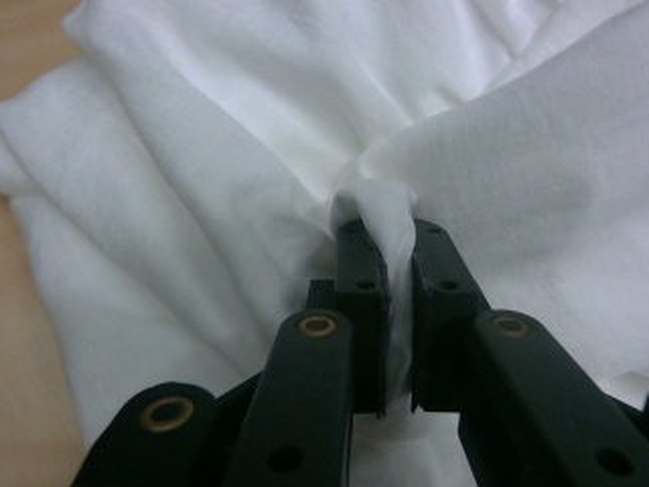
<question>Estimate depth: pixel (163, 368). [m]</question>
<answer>0.091 m</answer>
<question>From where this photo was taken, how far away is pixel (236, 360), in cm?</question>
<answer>9.3 cm</answer>
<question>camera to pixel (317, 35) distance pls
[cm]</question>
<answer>13.7 cm</answer>
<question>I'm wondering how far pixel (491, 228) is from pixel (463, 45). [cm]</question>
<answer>7.2 cm</answer>
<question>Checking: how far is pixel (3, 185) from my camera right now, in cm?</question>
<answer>10.8 cm</answer>
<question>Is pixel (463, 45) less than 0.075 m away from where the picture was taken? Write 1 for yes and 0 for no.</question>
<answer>0</answer>
